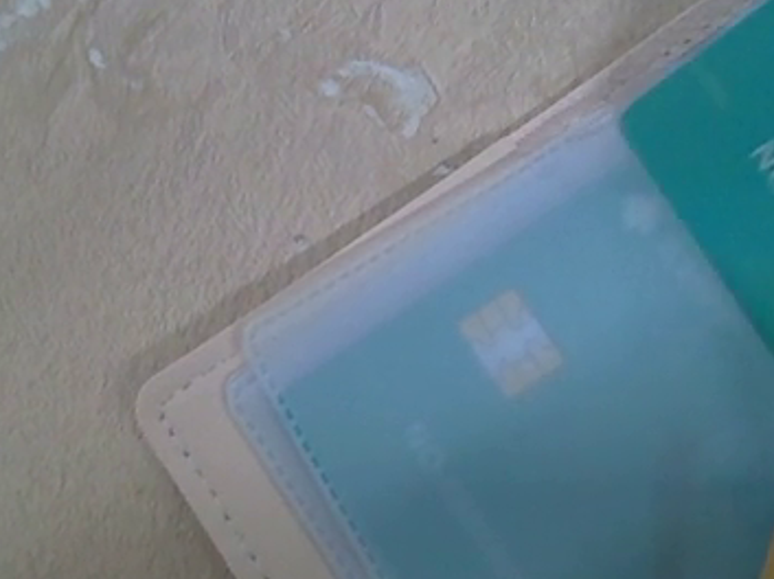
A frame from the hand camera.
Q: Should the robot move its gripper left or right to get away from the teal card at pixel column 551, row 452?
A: left
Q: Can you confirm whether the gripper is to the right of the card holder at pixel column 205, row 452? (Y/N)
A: Y
